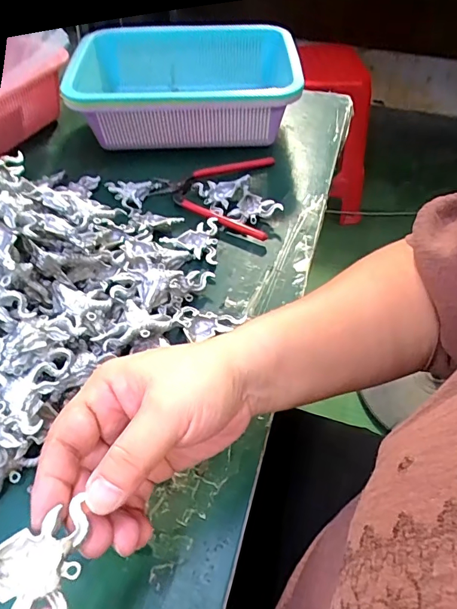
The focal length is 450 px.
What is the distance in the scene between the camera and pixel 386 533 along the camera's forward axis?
6.68 inches

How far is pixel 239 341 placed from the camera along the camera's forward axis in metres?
0.249

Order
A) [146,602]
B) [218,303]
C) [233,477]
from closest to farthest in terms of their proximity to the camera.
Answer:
1. [146,602]
2. [233,477]
3. [218,303]

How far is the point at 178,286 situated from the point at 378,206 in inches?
54.06

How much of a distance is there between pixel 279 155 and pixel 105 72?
0.252 m

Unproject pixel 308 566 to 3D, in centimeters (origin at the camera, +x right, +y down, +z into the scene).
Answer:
(5.2, 17.0, 29.0)

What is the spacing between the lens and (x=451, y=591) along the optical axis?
5.47 inches

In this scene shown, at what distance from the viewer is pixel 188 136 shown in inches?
20.28

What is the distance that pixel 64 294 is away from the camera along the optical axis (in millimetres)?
333

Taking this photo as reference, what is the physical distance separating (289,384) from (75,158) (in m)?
0.409

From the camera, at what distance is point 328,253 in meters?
1.375

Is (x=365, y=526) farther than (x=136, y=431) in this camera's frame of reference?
No

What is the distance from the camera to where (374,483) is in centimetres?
19.5

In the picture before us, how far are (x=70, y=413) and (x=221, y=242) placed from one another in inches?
9.85

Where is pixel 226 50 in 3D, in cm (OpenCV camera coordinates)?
(-0.3, -32.4, 56.9)

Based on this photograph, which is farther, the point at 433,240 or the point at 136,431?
the point at 433,240

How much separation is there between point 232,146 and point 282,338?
340 mm

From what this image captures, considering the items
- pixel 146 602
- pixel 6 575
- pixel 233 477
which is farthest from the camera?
pixel 233 477

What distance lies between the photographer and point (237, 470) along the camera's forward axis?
0.977 feet

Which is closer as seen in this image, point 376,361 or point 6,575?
point 6,575

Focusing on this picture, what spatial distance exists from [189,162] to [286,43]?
0.569 feet

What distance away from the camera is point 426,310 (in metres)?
0.298

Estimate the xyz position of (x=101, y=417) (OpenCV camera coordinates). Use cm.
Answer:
(-6.3, 5.6, 22.1)
